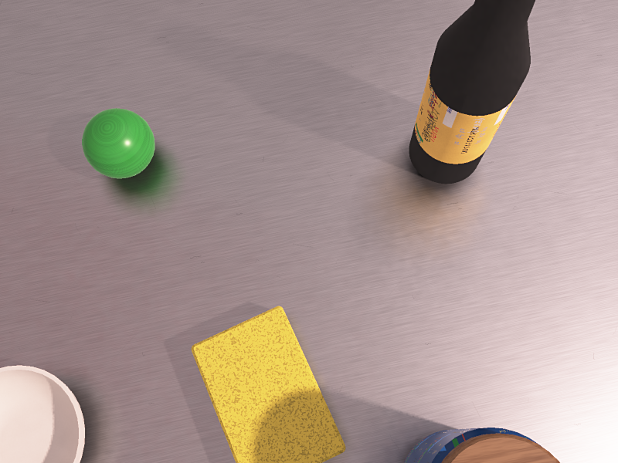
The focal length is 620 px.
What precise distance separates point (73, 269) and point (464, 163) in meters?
0.324

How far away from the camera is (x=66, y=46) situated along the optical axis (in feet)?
1.865

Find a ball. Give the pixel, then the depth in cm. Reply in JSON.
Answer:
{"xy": [118, 143], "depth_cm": 47.6}

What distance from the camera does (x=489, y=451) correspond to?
1.048 ft

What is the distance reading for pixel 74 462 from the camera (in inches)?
16.67

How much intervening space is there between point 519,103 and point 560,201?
0.094 meters

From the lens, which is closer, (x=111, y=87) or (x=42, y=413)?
(x=42, y=413)

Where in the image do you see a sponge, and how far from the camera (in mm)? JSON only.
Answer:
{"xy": [266, 393], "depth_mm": 437}

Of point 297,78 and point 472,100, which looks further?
point 297,78

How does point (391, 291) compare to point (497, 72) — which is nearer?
point (497, 72)

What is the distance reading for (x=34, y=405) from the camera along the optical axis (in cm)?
46.4

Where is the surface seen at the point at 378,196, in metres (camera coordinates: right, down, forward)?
(0.057, -0.029, 0.512)

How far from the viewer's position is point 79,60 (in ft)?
1.848

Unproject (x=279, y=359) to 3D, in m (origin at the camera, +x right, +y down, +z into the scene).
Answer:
(-0.021, 0.092, 0.445)

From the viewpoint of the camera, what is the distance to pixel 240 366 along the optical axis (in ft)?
1.457

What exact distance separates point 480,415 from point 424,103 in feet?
0.760

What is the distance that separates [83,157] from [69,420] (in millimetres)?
218

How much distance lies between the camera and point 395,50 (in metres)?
0.556

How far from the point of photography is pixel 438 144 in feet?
1.497
